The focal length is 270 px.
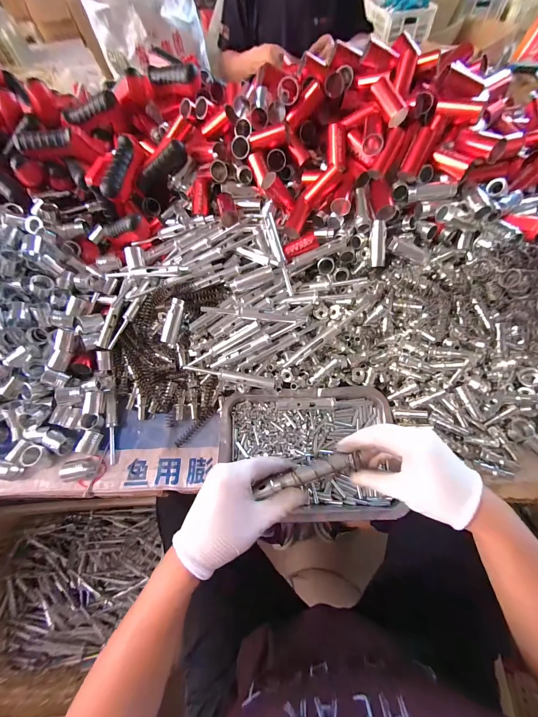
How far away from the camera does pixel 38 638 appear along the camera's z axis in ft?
2.16

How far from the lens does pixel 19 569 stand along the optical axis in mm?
739

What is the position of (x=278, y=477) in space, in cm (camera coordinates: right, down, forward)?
(1.0, 13.0, 29.7)

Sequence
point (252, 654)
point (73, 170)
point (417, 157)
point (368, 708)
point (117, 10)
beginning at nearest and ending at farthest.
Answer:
point (368, 708) → point (252, 654) → point (417, 157) → point (73, 170) → point (117, 10)

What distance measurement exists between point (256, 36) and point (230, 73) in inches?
6.14

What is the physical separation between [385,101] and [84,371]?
62.9cm

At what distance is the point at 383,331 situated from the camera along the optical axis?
1.424 ft

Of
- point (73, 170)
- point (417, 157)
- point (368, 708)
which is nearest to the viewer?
point (368, 708)

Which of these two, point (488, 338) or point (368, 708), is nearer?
point (368, 708)

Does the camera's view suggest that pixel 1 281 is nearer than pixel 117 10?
Yes

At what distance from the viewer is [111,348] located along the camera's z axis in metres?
0.46

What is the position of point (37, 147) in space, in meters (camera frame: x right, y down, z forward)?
(-0.400, -0.364, 0.471)

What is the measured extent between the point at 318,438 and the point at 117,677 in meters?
0.31

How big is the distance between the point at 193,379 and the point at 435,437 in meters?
0.35

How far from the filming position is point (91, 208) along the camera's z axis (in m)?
0.54

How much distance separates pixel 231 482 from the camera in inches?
10.71

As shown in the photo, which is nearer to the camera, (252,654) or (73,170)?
(252,654)

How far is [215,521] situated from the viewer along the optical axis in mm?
259

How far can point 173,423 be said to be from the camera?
43.2 centimetres

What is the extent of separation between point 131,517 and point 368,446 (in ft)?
2.51

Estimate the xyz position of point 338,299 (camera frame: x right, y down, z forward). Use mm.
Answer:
(111, -96, 439)

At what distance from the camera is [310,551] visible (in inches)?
32.61

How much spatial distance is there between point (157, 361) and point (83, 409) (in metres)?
0.13
